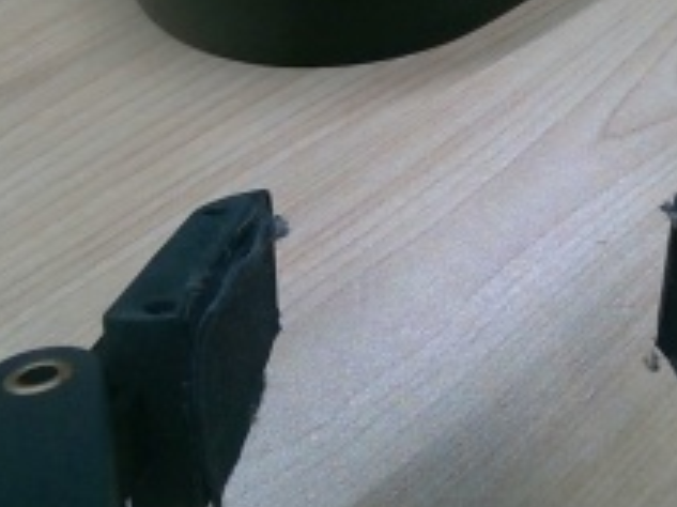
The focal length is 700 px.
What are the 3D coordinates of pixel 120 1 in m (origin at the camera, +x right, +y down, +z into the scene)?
(-0.071, -0.082, 0.229)

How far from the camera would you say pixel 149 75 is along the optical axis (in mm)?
205

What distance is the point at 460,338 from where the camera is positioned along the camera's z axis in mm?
142

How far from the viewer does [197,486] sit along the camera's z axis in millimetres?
77

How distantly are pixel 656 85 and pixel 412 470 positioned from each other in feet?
0.40

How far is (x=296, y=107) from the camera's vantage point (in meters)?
0.19

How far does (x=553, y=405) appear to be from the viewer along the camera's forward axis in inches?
5.17

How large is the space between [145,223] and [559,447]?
4.19 inches

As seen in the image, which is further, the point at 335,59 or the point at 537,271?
the point at 335,59

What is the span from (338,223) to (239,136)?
41mm

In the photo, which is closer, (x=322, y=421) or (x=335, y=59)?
(x=322, y=421)

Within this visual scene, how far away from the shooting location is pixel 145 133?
191mm

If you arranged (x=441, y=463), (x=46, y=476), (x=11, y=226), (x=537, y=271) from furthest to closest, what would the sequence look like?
(x=11, y=226), (x=537, y=271), (x=441, y=463), (x=46, y=476)

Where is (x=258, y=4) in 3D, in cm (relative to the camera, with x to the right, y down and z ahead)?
(-2.1, -6.6, 18.4)

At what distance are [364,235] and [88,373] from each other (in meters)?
0.10

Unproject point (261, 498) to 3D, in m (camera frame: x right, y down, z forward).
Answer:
(-0.013, 0.044, 0.130)

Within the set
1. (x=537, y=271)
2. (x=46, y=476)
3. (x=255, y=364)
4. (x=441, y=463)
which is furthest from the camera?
(x=537, y=271)

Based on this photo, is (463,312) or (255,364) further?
(463,312)

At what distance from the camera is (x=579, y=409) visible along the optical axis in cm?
13.0

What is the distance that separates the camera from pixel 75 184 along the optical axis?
0.599 ft

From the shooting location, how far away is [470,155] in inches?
6.73

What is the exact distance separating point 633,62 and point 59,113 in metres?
0.16
